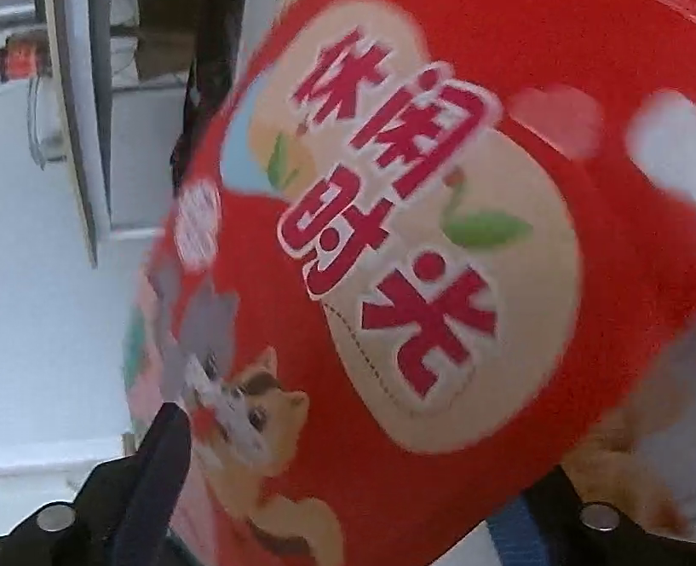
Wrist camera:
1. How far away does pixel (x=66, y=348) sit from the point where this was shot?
It's about 159.7 centimetres away.
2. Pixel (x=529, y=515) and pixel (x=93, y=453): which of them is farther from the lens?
pixel (x=93, y=453)
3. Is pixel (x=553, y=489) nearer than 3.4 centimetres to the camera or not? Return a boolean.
False
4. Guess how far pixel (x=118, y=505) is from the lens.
It's about 7.7 centimetres away.
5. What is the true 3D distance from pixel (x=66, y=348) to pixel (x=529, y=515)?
My estimate is 182.0 centimetres.
